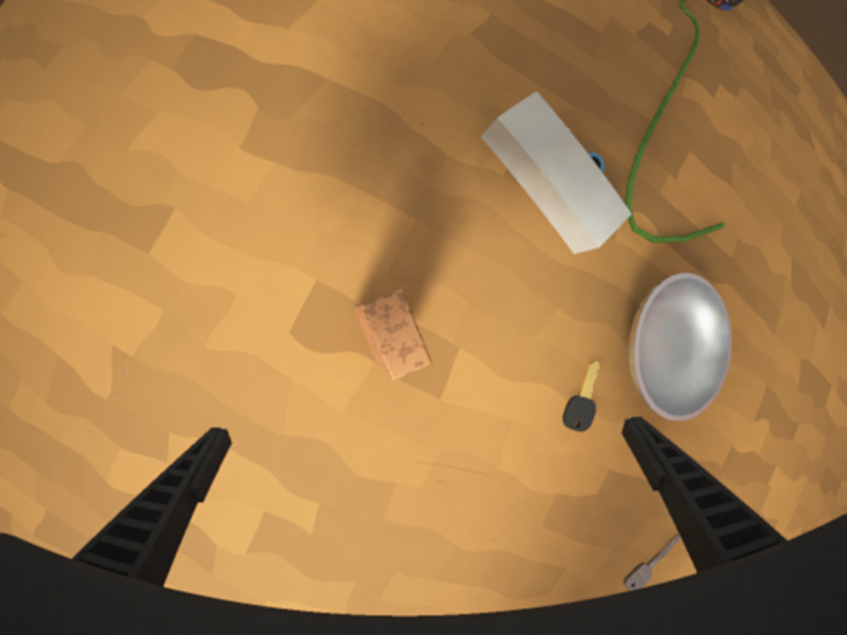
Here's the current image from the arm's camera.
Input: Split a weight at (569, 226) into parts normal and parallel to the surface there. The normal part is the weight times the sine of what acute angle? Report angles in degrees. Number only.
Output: 0
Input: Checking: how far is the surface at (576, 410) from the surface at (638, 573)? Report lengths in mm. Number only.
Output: 143
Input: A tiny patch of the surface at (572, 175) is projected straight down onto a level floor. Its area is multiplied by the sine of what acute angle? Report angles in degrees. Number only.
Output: 90
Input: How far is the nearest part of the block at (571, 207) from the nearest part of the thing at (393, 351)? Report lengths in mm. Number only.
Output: 96
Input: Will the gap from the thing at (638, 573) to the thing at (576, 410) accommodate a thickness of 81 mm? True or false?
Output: true
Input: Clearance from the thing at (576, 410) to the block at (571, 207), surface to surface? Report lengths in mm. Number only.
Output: 61
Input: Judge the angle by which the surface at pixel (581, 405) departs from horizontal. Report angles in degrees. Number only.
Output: 1
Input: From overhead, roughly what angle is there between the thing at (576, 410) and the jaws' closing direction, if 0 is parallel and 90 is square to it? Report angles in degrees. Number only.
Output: 69
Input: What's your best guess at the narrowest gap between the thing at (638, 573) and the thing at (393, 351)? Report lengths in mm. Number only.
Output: 225
